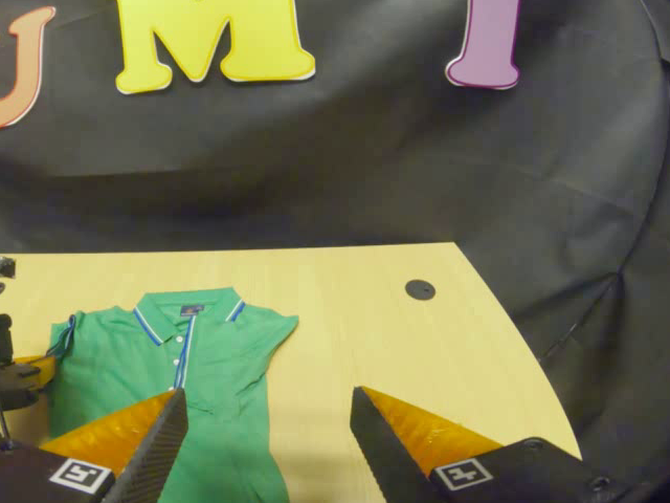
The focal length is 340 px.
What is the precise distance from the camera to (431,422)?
11.1 centimetres

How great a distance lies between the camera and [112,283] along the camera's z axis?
0.518 metres

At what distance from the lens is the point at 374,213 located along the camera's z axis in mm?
667

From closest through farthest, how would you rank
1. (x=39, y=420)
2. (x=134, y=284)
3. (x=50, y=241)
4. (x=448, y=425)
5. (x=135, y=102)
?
(x=448, y=425)
(x=39, y=420)
(x=135, y=102)
(x=134, y=284)
(x=50, y=241)

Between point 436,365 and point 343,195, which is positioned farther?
point 343,195

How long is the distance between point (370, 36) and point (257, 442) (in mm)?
660

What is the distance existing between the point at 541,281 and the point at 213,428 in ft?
2.271

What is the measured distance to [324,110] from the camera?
0.516 metres

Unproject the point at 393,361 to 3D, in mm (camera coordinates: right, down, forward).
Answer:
(88, 175, 453)

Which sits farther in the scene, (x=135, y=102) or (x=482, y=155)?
(x=482, y=155)

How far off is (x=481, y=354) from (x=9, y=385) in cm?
61.2

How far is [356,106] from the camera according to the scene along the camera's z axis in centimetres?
51.4

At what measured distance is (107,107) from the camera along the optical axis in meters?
0.447

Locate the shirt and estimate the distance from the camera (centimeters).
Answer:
[213, 481], 26.3 centimeters

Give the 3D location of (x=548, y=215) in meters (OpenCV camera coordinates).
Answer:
(0.468, -0.084, 0.613)

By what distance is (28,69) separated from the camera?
34.7cm

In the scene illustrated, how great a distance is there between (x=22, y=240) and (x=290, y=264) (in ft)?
2.400

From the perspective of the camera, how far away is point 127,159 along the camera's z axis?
1.709 ft
